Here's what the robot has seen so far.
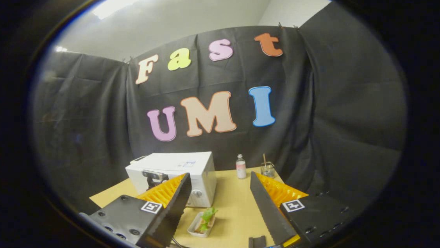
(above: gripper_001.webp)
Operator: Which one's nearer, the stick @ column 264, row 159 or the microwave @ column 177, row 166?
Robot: microwave
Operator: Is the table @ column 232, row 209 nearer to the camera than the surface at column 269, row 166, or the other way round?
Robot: table @ column 232, row 209
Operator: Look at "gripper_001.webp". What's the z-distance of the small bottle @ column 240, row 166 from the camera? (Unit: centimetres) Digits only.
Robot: 76.7
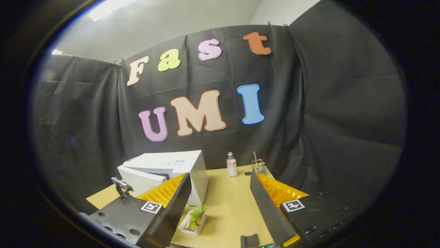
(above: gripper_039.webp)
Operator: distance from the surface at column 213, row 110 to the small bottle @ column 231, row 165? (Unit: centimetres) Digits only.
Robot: 43.8
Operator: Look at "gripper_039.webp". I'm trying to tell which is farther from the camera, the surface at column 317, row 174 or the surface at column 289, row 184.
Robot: surface at column 289, row 184
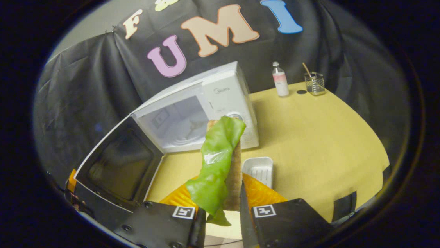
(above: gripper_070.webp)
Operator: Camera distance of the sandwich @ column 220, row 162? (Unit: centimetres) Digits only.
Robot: 9.8
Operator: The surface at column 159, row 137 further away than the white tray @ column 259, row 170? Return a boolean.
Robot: True
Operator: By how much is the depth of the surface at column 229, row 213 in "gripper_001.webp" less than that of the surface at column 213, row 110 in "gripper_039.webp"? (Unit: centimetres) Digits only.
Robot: 45.2
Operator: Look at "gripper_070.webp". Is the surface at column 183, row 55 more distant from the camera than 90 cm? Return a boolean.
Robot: False
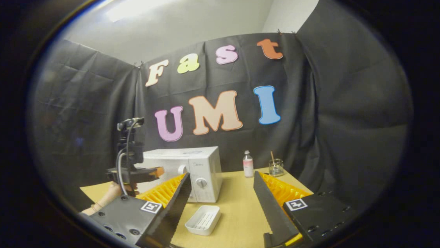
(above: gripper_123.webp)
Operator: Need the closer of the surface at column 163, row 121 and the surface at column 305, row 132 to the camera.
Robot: surface at column 305, row 132
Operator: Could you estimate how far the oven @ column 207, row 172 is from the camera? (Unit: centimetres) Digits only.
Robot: 42.8
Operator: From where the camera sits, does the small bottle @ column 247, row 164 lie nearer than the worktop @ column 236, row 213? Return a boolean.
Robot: False
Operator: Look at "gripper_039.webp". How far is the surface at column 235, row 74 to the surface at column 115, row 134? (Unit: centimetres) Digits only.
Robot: 126.5
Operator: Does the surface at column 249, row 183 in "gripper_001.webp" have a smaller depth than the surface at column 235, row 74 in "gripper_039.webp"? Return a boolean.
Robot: True
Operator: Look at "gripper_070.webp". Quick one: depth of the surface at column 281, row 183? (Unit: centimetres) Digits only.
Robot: 23.6
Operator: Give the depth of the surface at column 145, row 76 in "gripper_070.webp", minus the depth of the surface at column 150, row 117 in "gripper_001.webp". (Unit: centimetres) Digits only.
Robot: -20.0
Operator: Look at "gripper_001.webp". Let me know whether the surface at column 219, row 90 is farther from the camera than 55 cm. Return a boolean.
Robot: True
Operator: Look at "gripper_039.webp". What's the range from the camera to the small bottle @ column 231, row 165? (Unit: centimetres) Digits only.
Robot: 78.0
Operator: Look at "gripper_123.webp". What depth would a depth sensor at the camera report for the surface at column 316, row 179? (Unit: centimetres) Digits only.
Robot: 66.1
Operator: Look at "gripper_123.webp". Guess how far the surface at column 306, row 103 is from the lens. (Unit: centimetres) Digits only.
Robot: 77.1
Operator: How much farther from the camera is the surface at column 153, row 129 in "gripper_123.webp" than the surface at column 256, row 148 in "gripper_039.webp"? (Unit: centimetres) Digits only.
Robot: 14.5
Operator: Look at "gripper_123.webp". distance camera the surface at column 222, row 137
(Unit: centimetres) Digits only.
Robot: 90.4
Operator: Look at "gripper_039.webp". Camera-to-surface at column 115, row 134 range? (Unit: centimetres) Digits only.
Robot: 92.4
